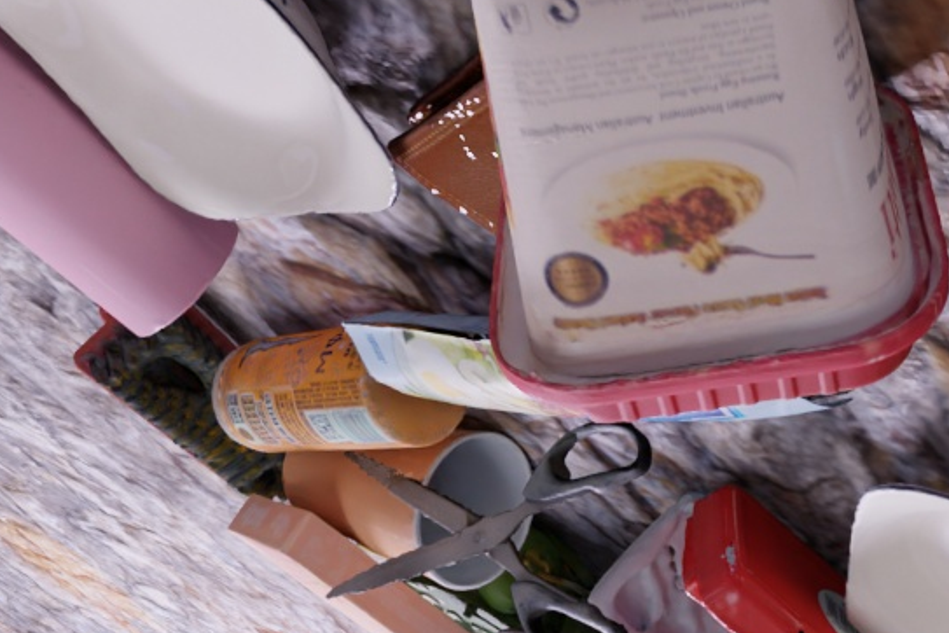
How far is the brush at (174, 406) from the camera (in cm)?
85.7
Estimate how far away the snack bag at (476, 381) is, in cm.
62.2
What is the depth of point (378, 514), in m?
0.779
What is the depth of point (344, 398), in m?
0.727
